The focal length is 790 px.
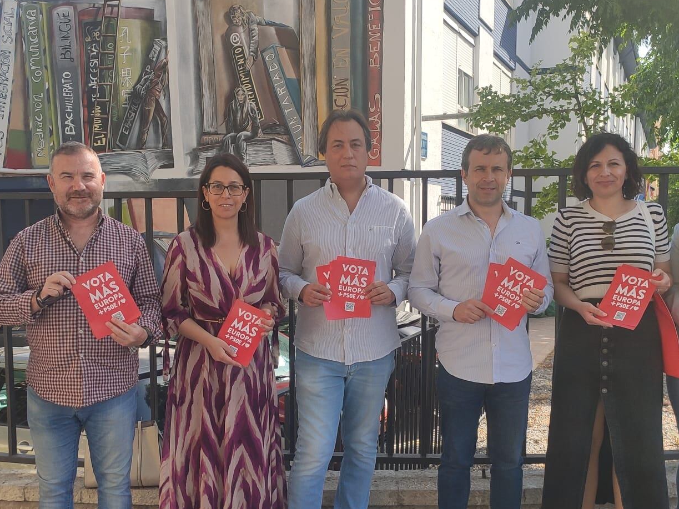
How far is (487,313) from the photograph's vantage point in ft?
11.8

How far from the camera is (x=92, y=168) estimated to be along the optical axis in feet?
11.3

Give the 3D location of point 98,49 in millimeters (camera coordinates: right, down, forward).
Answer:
(-5060, -4282, 16714)

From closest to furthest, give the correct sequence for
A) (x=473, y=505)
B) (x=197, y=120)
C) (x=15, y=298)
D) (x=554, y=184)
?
(x=15, y=298), (x=473, y=505), (x=554, y=184), (x=197, y=120)

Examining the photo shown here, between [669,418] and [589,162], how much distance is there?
4787 millimetres

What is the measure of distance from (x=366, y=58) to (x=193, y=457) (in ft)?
37.8

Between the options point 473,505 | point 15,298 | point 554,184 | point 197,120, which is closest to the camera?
point 15,298

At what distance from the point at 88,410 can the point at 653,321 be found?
2.60 metres

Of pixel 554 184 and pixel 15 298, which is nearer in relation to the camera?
pixel 15 298

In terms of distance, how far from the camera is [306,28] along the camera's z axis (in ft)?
48.0

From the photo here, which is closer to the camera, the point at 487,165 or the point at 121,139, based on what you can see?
the point at 487,165

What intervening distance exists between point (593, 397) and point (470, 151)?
130 cm

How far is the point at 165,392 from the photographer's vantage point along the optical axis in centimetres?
505

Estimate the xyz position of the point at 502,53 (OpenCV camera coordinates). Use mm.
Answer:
(4398, -5439, 22046)

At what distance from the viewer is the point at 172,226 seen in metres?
6.29

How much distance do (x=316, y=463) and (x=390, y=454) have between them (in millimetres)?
938

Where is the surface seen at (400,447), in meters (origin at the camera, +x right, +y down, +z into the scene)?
(0.37, 1.18, 4.75)

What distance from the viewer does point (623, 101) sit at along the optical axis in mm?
13357

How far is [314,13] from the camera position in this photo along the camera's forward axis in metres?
14.6

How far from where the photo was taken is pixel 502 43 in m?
22.0

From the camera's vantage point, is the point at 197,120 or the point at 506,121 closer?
the point at 506,121

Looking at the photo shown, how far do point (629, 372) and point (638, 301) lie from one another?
0.38m

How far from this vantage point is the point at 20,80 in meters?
17.8
